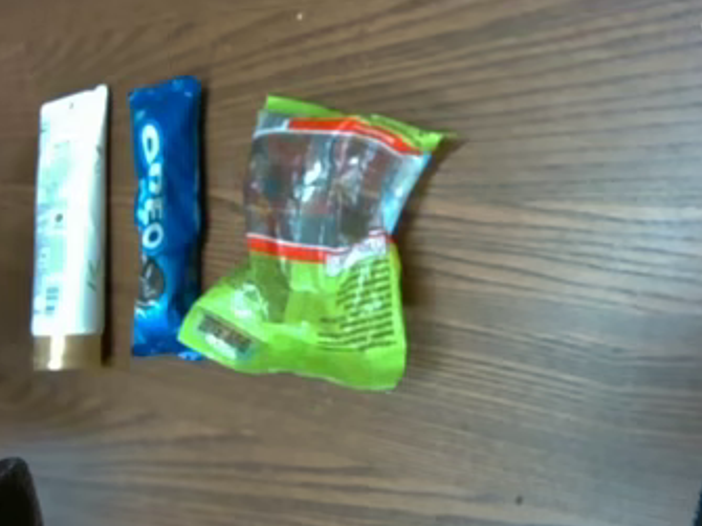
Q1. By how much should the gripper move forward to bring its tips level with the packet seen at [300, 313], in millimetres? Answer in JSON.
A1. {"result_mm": 264}

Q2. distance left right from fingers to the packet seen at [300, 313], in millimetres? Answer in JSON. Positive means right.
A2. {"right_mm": -37}

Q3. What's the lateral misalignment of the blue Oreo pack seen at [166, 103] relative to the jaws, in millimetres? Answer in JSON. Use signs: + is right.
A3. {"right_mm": -137}

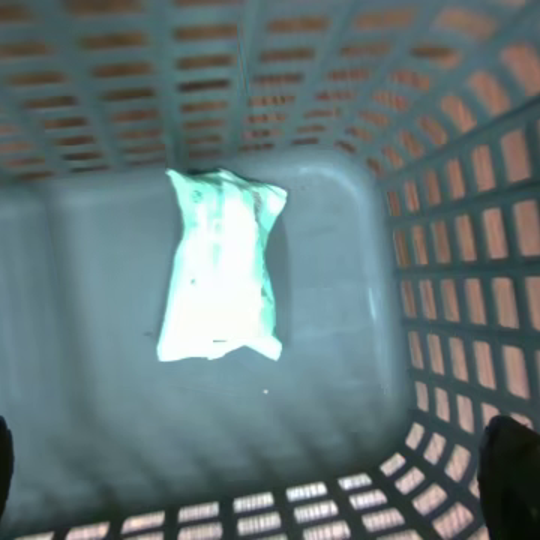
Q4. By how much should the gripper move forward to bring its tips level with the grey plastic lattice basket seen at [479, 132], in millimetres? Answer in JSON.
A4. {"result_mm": 179}

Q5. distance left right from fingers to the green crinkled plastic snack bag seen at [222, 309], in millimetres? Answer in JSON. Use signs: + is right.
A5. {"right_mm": -10}

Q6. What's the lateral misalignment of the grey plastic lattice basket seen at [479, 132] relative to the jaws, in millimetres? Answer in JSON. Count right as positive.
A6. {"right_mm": 121}

